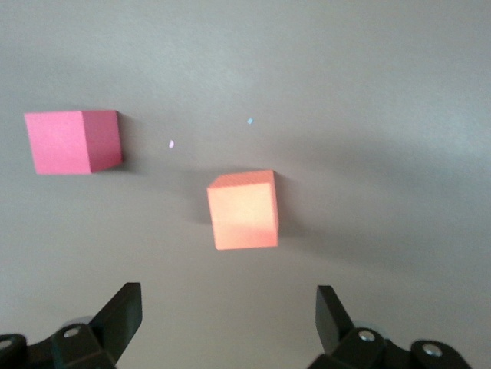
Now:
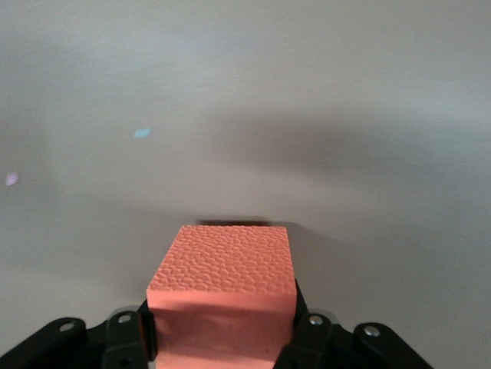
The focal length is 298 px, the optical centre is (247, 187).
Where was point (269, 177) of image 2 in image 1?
[316, 148]
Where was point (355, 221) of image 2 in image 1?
[364, 175]
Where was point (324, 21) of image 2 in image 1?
[351, 65]
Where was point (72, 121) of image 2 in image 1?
[209, 113]
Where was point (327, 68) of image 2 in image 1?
[352, 89]
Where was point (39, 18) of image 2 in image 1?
[200, 59]
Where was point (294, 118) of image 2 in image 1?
[332, 116]
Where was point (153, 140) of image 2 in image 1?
[253, 125]
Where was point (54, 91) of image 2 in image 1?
[202, 97]
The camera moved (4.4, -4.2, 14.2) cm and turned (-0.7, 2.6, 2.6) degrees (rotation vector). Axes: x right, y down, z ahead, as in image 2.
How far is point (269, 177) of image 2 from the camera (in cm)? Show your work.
Same point in image 1: (316, 148)
Lens distortion: small
Corrected for the turn = (316, 148) rotated by (0.7, -2.6, -2.6) degrees = (300, 142)
Shift in y = 142 − 177 = -35 px
Pixels from centre = 142 − 187 = -45 px
Depth = (focal length × move down − pixels from centre × move ahead) / shift = (298 × (-4.2) − (-45) × 14.2) / (-35) = (-1251.6 − (-639)) / (-35) = -612.6 / (-35) = 17.5 cm
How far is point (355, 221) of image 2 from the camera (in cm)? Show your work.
Same point in image 1: (364, 175)
Lens distortion: small
Corrected for the turn = (364, 175) rotated by (0.7, -2.6, -2.6) degrees = (348, 167)
Shift in y = 167 − 221 = -54 px
Pixels from centre = 167 − 187 = -20 px
Depth = (focal length × move down − pixels from centre × move ahead) / shift = (298 × (-4.2) − (-20) × 14.2) / (-54) = (-1251.6 − (-284)) / (-54) = -967.6 / (-54) = 17.9 cm
